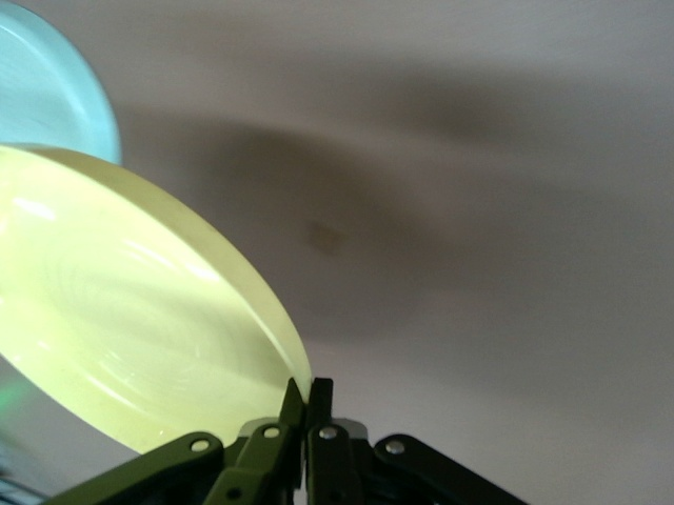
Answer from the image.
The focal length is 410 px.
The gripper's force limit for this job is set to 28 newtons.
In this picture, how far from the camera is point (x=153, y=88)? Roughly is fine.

0.31 meters

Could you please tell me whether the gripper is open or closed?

Closed, or nearly so

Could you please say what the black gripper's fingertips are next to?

The fingertips are at the edge of the yellow dish.

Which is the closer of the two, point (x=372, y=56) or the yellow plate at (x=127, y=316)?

the yellow plate at (x=127, y=316)

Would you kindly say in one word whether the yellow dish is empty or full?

Empty

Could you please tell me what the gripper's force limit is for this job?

The gripper's force limit is 28 newtons.

